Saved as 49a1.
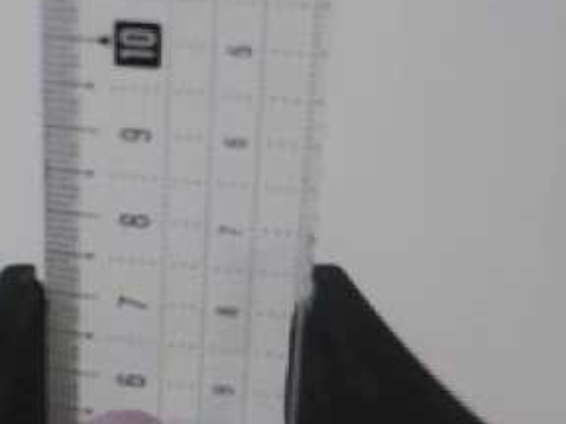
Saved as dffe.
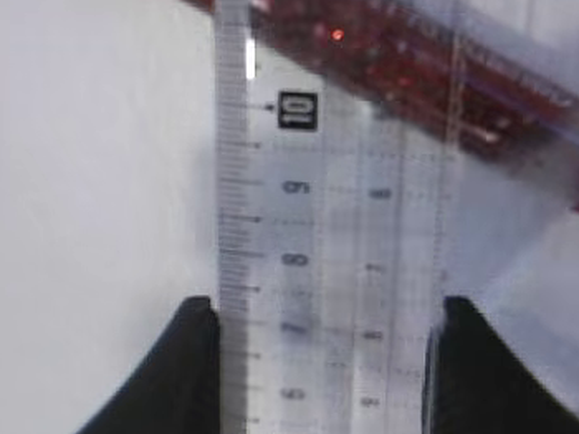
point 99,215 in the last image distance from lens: 140 mm.
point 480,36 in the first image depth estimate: 523 mm.
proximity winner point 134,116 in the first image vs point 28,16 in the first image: Point 134,116 in the first image.
